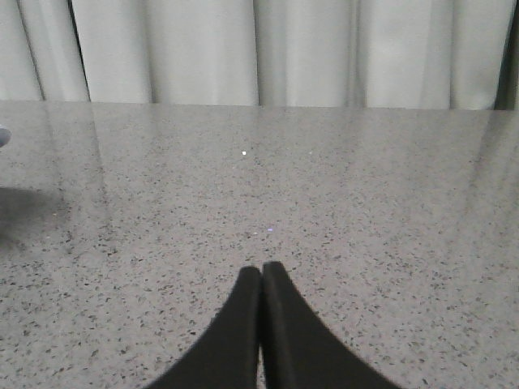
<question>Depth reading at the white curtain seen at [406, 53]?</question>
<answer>57.5 centimetres.</answer>
